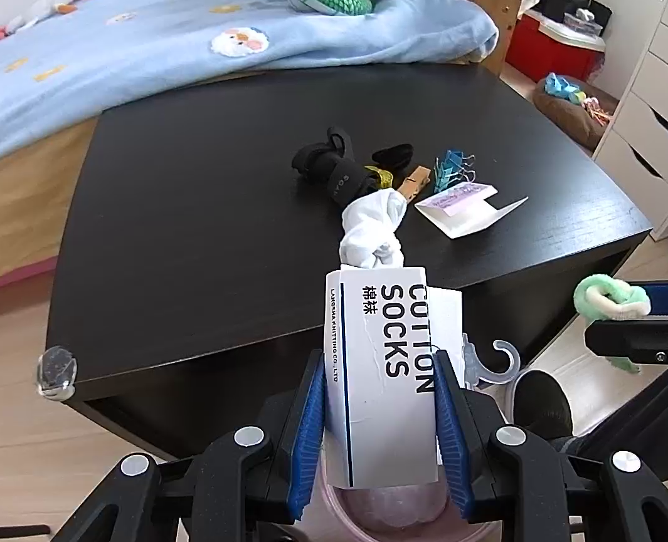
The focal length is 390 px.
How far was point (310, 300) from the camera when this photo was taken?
0.847ft

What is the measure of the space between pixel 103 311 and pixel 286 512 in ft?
0.793

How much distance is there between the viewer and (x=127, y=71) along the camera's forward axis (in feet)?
1.407

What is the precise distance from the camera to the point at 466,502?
0.061 metres

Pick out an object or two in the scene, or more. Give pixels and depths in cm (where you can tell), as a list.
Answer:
- pink bin (408, 535)
- white sock (374, 230): 25.4 cm
- black table (185, 245): 28.5 cm
- black sock (330, 164): 30.9 cm
- wooden clothespin (416, 179): 32.3 cm

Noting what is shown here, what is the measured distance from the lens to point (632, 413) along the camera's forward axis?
0.295 meters

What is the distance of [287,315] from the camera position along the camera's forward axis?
251 mm

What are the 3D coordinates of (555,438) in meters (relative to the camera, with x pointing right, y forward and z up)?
(0.313, 0.453, -0.247)

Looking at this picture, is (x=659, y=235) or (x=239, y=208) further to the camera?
(x=659, y=235)

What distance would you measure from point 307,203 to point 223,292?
106 millimetres

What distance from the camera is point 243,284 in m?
0.265

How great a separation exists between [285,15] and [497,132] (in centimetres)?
41.0

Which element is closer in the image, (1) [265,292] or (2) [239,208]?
(1) [265,292]

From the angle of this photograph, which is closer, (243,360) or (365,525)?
(243,360)

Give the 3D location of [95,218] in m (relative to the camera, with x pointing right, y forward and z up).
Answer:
(-0.220, 0.303, 0.046)

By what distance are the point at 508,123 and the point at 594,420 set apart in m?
0.556

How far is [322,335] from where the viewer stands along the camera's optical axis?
25.4 centimetres

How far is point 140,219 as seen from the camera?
30.3 centimetres
